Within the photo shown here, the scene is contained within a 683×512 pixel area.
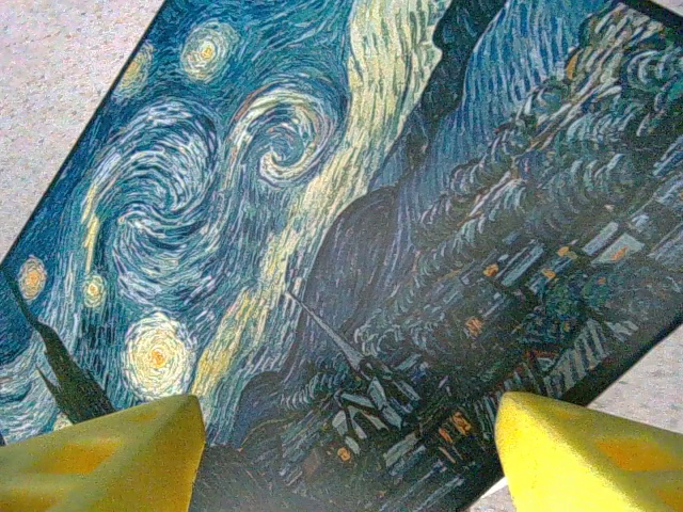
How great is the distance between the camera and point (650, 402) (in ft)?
0.497

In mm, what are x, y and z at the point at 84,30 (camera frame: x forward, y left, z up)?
(296, 185, 165)

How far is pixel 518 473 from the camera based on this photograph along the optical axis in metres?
0.084

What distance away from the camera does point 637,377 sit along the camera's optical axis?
15.4 cm

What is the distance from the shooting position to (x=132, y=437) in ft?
0.233

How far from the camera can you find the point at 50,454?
0.223 ft

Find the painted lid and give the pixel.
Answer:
[352, 236]

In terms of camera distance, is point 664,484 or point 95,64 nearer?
point 664,484

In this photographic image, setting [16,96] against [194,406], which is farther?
[16,96]

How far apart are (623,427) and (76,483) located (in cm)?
8.9

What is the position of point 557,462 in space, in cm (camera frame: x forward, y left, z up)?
(6.8, -3.5, -3.3)

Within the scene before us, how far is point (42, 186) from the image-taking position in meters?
0.303

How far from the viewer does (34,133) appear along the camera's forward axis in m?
0.312

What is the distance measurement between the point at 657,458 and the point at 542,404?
0.064 feet

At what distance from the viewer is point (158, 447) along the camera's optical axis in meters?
0.074

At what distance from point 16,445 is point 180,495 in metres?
0.031

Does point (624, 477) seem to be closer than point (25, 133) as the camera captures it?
Yes

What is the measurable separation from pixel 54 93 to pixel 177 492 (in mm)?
333
